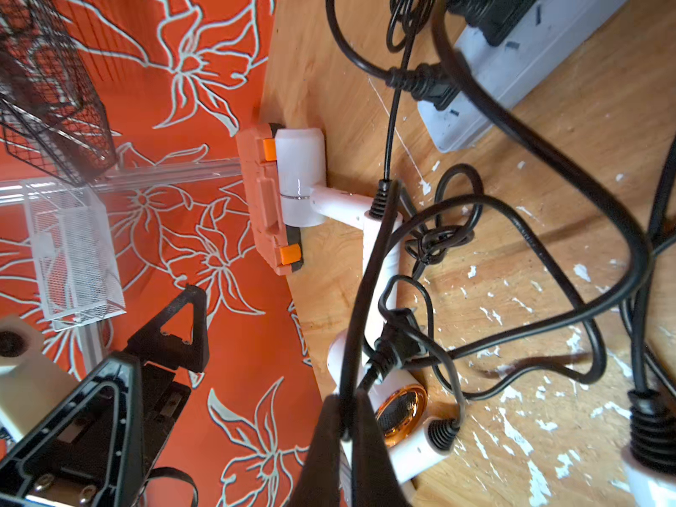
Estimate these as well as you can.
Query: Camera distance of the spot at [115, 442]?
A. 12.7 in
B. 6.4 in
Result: B
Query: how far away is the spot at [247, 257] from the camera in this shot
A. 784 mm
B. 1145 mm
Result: A
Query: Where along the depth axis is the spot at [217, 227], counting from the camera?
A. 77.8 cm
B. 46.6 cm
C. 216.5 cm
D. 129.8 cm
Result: A
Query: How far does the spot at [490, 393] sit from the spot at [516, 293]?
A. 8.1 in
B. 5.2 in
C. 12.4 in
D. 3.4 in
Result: D
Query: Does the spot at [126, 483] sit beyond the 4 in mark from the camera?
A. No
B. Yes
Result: B
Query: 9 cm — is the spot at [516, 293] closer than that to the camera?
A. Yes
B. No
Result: B
